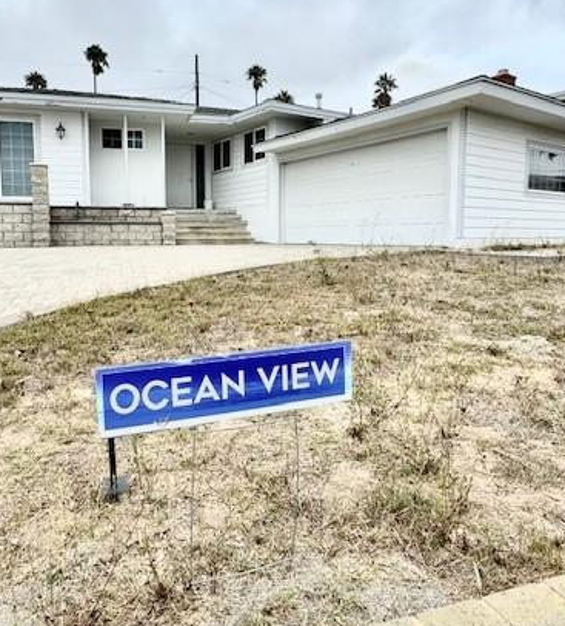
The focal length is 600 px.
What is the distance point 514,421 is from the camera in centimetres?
317

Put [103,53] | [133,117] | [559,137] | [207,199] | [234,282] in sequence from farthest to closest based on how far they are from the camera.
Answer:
[103,53] → [207,199] → [133,117] → [559,137] → [234,282]

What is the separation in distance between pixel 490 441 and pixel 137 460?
1.66 m

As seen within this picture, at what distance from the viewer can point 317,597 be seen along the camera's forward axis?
163 cm

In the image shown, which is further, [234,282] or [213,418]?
[234,282]

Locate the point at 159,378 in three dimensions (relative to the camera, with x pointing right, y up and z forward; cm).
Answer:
(-39, -21, 187)

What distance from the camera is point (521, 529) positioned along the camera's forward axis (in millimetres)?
2070

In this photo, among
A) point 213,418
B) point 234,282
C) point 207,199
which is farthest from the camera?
point 207,199

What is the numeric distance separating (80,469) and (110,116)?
1594 centimetres

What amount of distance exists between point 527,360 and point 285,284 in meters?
3.15

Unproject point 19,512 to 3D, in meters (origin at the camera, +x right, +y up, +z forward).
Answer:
(-0.95, -0.72, 2.05)

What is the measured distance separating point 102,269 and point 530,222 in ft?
30.4

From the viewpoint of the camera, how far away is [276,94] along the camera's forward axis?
47762 millimetres

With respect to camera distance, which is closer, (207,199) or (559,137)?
(559,137)

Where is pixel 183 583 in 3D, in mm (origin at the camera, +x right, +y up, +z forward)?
(-287, -788, 1666)

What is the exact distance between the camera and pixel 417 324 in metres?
5.15

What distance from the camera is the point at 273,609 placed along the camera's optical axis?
157 centimetres

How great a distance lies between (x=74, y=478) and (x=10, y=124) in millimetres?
15619

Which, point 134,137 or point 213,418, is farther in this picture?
point 134,137

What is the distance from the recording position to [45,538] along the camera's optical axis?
1.88 metres

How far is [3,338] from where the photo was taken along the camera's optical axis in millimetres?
4517

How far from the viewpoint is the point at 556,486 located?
2433 millimetres

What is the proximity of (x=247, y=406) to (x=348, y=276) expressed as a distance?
5474 mm
